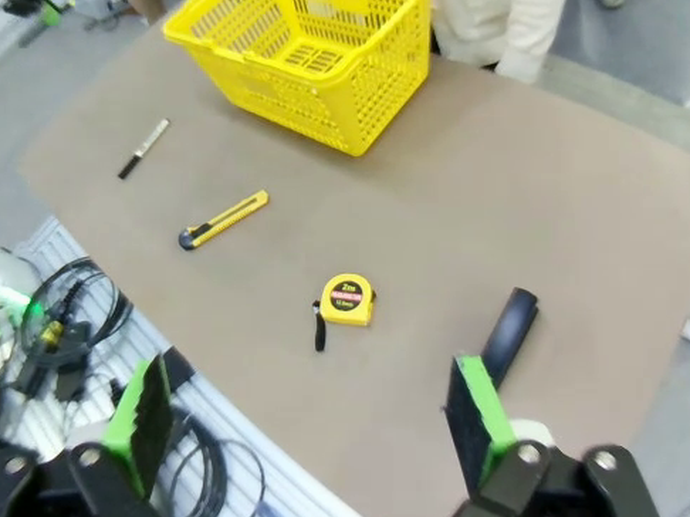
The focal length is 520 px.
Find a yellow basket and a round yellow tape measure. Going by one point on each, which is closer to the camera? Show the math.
Yellow basket: at (310, 36), depth ~ 89.2 cm
Round yellow tape measure: at (348, 296), depth ~ 58.3 cm
Depths: 58.3 < 89.2
Closer to the camera: round yellow tape measure
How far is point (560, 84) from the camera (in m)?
1.813
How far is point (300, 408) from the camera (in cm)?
54.9
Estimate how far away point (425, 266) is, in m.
0.599
